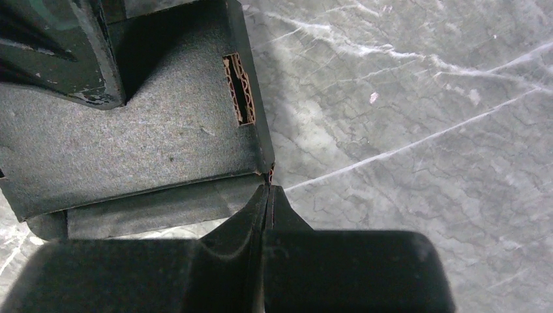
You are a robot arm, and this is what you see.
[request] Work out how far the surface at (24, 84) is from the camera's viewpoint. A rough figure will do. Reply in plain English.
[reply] From the viewpoint of this photo, the surface at (24, 84) is 10 cm away.
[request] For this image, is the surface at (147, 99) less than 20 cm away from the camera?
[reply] yes
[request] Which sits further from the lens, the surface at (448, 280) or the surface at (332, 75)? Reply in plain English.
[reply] Between the surface at (448, 280) and the surface at (332, 75), the one that lies farther from the camera is the surface at (448, 280).
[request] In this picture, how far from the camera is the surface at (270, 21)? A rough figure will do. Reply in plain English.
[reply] Measured from the camera, the surface at (270, 21) is 14 cm away.
